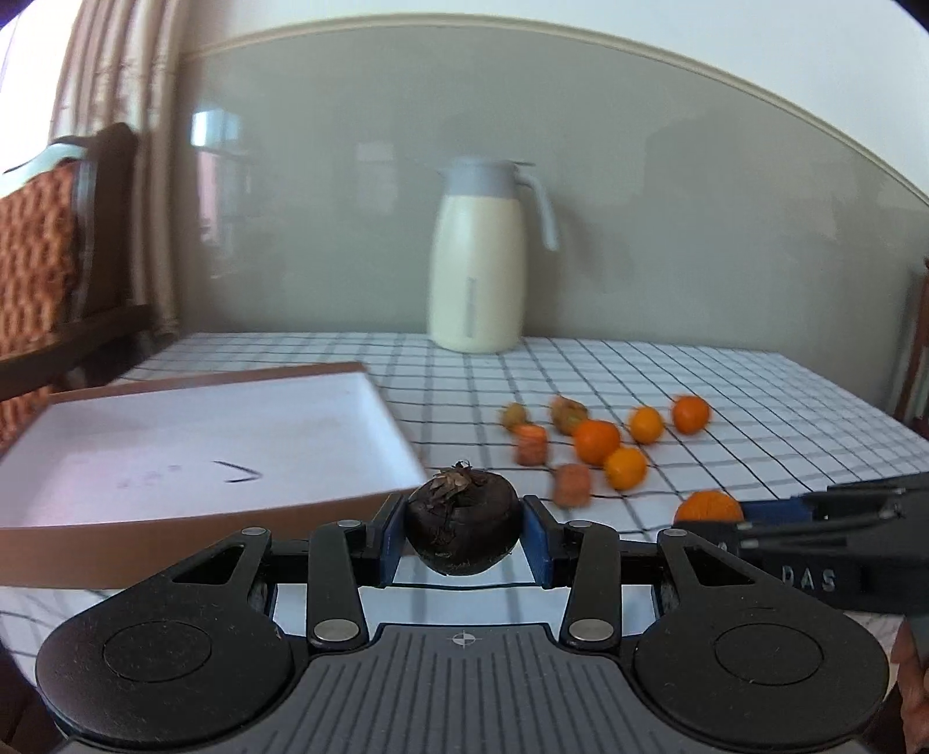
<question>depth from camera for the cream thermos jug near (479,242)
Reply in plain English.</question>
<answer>Measured from the camera, the cream thermos jug near (479,242) is 54.6 centimeters away.</answer>
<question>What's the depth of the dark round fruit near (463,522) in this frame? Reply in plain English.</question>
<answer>The dark round fruit near (463,522) is at a depth of 12.7 centimeters.</answer>
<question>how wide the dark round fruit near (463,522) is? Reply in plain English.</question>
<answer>A gripper closing on the dark round fruit near (463,522) needs an opening of about 3.7 centimeters.</answer>
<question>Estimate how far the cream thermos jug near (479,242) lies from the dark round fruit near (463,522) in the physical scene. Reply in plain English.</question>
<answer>A straight line from the dark round fruit near (463,522) to the cream thermos jug near (479,242) would be 48.6 centimeters long.</answer>
